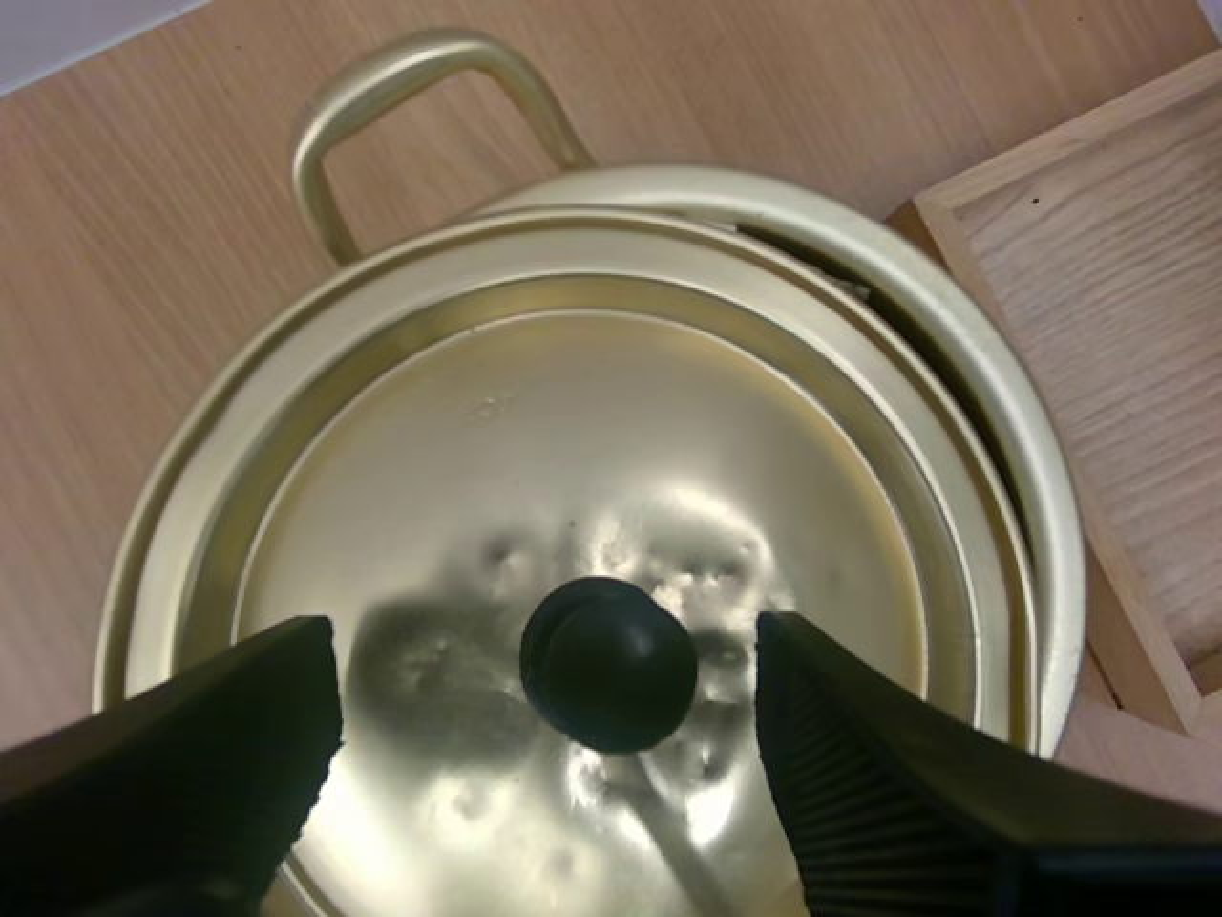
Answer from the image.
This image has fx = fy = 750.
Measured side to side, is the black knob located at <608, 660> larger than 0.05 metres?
no

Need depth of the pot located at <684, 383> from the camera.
That's 15.0 centimetres.

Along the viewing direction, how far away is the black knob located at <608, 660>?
Maybe 11.7 centimetres.

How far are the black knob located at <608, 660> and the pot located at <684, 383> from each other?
5.9 centimetres

